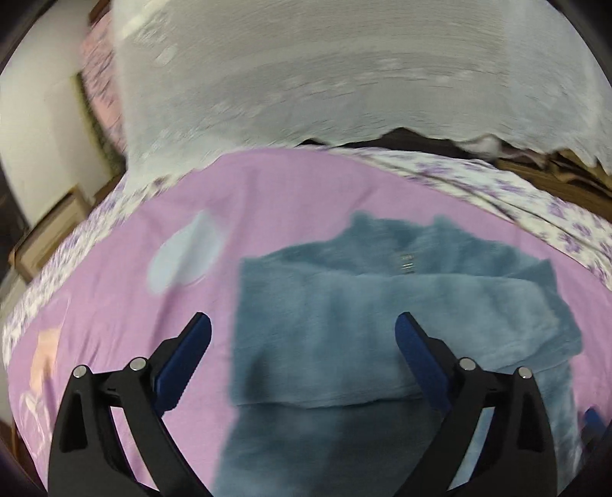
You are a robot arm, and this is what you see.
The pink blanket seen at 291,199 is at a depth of 365 mm.
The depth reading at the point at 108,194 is 1030 mm.
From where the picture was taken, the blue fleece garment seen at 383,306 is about 186 mm away.
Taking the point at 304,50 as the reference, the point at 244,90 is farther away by 101 mm.
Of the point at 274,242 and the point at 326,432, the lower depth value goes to the point at 326,432.
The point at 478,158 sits 397 mm from the camera.
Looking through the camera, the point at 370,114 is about 457 mm away.
